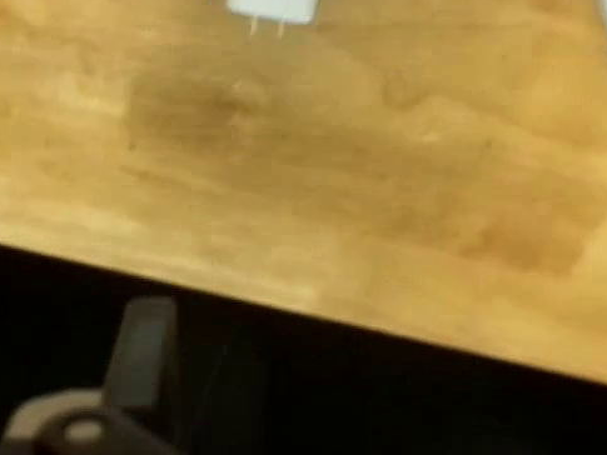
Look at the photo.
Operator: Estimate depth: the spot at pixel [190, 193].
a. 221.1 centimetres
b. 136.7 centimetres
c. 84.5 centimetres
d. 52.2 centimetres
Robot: d
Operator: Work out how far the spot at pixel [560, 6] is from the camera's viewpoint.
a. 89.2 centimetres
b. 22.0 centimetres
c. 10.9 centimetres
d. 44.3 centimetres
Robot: d
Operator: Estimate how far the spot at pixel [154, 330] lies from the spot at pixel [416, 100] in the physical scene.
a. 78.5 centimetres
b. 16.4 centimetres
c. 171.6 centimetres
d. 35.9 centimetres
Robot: d
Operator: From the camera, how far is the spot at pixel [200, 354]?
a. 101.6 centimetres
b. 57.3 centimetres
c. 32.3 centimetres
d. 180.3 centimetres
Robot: b
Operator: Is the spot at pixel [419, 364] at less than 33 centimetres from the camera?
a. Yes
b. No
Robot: b
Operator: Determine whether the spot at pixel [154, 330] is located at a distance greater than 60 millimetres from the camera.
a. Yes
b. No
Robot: a
